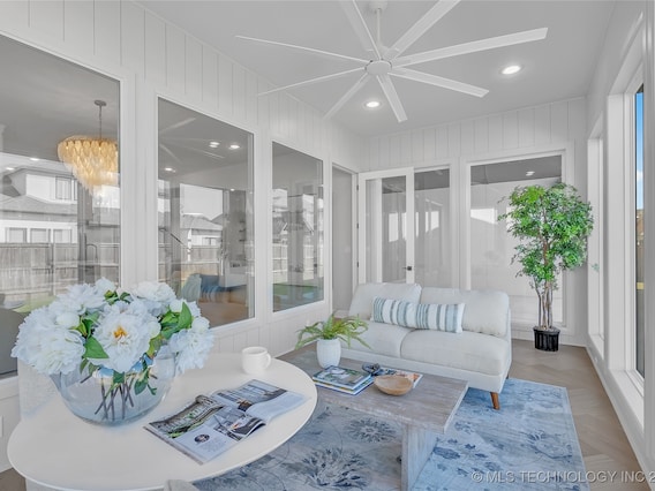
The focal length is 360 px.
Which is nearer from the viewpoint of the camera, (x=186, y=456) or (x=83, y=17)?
(x=186, y=456)

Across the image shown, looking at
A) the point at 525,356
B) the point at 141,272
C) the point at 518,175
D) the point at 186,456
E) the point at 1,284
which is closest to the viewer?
the point at 186,456

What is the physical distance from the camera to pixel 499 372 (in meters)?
2.62

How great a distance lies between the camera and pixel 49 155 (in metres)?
2.13

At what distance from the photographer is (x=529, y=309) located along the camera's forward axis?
4758 millimetres

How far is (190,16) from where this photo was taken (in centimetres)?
275

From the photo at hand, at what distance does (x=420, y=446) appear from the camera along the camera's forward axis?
1926 millimetres

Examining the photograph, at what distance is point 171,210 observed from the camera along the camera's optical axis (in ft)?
9.40

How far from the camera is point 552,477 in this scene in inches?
75.7

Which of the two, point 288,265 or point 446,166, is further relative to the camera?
point 446,166

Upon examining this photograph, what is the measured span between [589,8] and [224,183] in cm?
318

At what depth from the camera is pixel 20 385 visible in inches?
49.4

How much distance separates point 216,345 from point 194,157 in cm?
163

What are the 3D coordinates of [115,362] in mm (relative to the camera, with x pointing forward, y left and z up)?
(903, 539, -297)

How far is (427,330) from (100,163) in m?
2.79

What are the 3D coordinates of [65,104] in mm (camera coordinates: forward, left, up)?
(2219, 1649, 887)

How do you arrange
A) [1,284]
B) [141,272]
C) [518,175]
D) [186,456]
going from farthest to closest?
1. [518,175]
2. [141,272]
3. [1,284]
4. [186,456]

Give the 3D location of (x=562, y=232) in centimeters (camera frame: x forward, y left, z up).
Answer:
(395, -247, 14)

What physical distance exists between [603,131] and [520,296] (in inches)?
89.1

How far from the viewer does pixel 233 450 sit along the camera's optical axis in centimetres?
98

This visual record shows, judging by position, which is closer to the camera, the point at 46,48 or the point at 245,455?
the point at 245,455

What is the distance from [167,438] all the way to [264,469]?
3.72 feet

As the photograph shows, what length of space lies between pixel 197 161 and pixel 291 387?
92.8 inches
